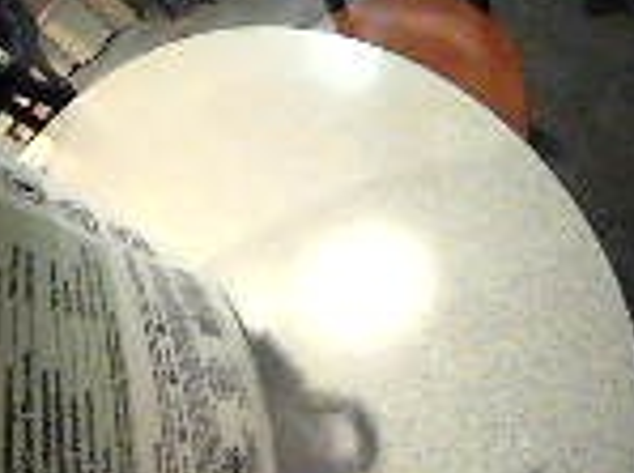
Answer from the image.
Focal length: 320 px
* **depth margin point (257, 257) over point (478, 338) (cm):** 3.3
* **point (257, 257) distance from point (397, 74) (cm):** 9.9
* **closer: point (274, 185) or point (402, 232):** point (402, 232)
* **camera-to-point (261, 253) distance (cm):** 12.2
